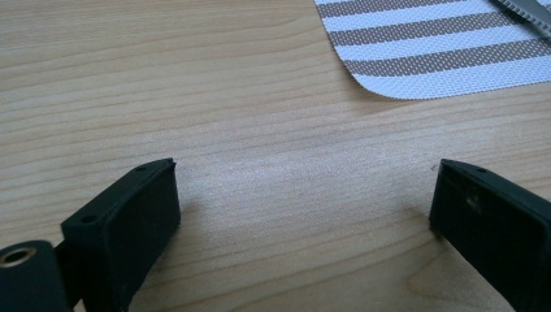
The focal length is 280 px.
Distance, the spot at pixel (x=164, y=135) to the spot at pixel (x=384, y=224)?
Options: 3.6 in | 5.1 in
3.6 in
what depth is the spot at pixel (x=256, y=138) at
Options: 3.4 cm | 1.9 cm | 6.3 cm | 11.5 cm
11.5 cm
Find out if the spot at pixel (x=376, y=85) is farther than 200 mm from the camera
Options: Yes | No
No
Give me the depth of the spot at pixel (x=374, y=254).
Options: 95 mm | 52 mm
95 mm
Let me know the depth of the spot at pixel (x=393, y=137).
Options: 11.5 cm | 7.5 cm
11.5 cm
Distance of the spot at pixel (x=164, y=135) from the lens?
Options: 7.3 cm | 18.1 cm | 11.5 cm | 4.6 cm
11.5 cm
